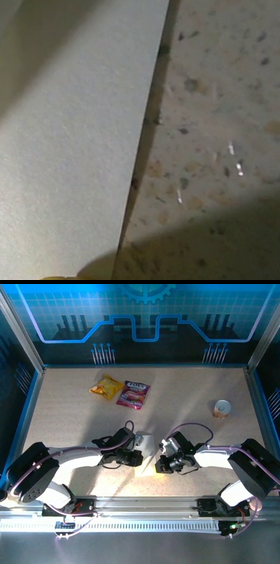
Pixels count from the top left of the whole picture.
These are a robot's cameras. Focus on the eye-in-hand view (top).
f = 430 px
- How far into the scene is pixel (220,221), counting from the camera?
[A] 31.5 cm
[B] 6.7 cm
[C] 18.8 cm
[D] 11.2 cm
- B
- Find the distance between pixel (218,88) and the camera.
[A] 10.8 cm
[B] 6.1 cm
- B
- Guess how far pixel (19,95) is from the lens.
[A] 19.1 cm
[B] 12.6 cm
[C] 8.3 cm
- C
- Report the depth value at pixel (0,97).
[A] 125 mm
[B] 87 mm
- B
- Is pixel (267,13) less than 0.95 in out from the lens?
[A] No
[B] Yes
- A
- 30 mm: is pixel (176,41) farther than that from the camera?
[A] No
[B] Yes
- B
